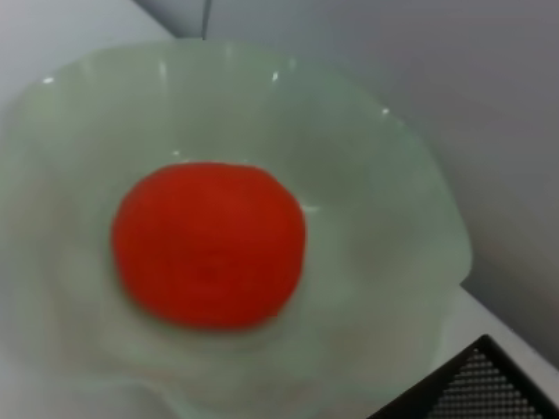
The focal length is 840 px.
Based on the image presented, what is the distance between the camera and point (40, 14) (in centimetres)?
50.3

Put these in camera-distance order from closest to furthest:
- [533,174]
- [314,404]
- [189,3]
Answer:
[314,404]
[533,174]
[189,3]

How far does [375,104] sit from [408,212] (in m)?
0.059

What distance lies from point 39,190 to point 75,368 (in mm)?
82

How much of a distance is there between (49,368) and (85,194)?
88 mm

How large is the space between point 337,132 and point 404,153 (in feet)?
0.122

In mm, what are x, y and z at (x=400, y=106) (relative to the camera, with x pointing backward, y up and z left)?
(-431, 53, -62)

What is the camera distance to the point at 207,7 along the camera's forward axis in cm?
49.7

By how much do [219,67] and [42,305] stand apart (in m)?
0.148

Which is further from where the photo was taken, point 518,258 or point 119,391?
point 518,258

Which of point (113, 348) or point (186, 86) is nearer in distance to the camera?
point (113, 348)

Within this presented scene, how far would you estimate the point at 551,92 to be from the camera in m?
0.366

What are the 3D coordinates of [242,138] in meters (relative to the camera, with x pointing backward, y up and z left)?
(-0.445, 0.038, 0.020)

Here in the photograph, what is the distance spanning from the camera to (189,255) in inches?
13.96

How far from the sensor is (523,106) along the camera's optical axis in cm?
37.9

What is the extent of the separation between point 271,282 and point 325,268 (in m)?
0.057

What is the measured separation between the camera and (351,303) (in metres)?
0.398

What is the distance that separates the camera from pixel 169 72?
426 millimetres

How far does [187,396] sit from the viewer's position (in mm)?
360

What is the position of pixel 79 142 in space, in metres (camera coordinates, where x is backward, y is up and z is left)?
(-0.408, 0.032, 0.096)

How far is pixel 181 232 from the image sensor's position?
1.160ft

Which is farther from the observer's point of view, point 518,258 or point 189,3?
point 189,3

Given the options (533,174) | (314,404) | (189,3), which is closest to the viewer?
(314,404)
